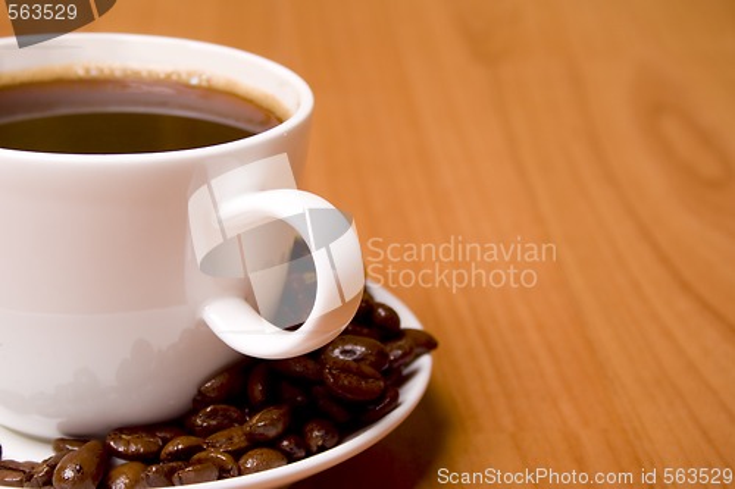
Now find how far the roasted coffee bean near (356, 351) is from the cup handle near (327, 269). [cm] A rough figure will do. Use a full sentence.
The estimated distance from the roasted coffee bean near (356, 351) to the cup handle near (327, 269) is 4 centimeters.
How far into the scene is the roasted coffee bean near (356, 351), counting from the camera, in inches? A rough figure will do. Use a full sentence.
From the lens, the roasted coffee bean near (356, 351) is about 11 inches away.
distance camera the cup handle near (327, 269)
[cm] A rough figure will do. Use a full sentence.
From where the picture was taken, the cup handle near (327, 269) is about 25 centimeters away.
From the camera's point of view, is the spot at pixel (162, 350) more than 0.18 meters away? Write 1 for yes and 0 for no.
1
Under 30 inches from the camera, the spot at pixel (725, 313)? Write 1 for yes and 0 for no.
1
